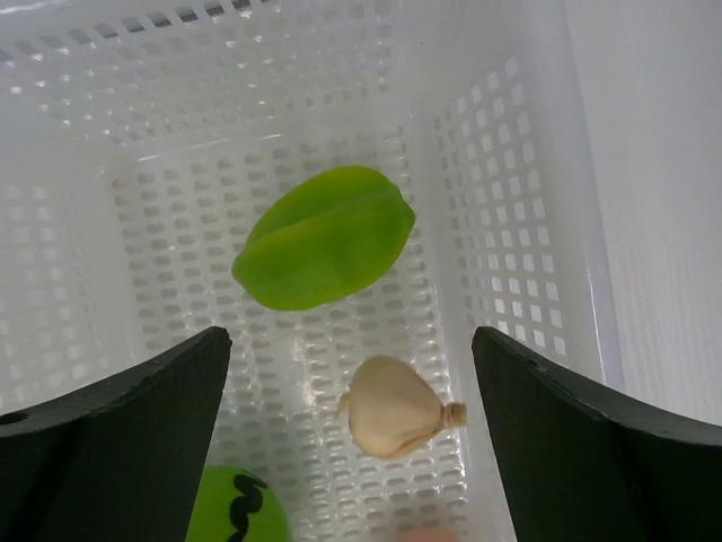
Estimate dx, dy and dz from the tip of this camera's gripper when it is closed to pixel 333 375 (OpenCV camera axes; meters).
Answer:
(-0.012, 0.037, 0.104)

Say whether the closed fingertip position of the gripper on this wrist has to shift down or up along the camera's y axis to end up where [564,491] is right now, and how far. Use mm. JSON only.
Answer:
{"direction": "down", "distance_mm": 23}

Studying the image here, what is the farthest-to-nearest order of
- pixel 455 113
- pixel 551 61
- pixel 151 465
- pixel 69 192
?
1. pixel 69 192
2. pixel 455 113
3. pixel 551 61
4. pixel 151 465

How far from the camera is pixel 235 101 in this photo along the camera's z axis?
22.1cm

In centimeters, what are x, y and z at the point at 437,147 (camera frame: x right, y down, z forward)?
(3.9, -6.5, 22.7)

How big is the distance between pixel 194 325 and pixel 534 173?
19.5 cm

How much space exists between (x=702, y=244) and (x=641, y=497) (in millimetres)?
241

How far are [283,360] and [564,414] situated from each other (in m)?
0.189

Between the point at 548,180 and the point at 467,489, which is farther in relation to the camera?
the point at 467,489

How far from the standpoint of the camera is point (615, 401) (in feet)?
0.281

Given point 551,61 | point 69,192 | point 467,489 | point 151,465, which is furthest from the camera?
point 467,489

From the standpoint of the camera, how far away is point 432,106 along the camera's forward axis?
0.709ft

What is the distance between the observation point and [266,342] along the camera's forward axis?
0.253m

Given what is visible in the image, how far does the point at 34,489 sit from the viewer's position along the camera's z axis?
5.9 centimetres

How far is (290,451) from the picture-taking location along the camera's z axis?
258 millimetres

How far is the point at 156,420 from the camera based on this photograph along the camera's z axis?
9.5cm

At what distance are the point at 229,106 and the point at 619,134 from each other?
0.210m

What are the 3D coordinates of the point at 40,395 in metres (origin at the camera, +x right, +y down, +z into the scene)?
(-0.153, 0.058, 0.209)

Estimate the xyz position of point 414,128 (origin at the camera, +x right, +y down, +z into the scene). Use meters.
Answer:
(0.029, -0.078, 0.235)

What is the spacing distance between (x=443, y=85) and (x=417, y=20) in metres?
0.032

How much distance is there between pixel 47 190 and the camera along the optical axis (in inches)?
8.58

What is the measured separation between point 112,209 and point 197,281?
0.061m

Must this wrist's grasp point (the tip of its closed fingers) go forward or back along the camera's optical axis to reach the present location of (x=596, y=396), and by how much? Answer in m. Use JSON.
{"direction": "back", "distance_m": 0.061}

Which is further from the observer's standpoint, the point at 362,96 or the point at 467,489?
the point at 467,489

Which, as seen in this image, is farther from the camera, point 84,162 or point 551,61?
point 84,162

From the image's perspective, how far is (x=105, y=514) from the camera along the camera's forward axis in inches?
3.00

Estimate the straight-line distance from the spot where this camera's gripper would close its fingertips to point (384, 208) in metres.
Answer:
0.070
